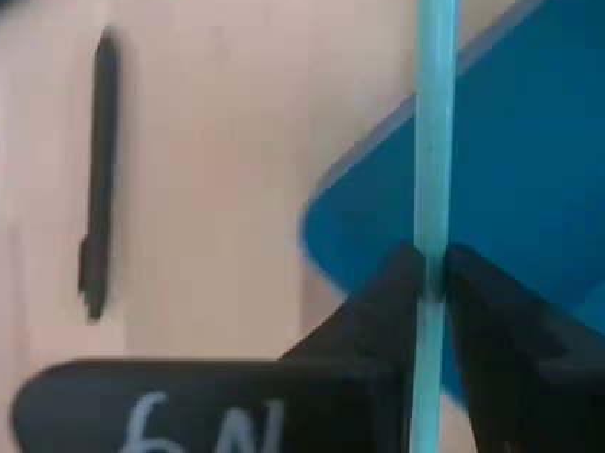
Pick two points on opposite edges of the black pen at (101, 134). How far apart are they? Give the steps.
True span ≈ 15.0 cm
Endpoints: (91, 320), (107, 31)
Apparent span = √((107 − 91)² + (320 − 31)²) = 289 px
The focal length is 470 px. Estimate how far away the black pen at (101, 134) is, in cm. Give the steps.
Depth = focal length × true span ÷ apparent span = 470 × 15.0 ÷ 289 = 24.4 cm
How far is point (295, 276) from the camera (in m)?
0.265
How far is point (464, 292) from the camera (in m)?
0.084
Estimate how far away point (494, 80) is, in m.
0.256
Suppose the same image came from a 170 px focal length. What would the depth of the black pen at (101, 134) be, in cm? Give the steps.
Depth = focal length × true span ÷ apparent span = 170 × 15.0 ÷ 289 = 8.8 cm
